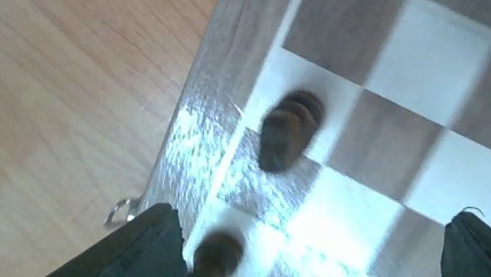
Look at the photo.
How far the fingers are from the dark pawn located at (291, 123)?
Roughly 33 mm
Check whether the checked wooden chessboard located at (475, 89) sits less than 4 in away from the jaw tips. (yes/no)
Yes
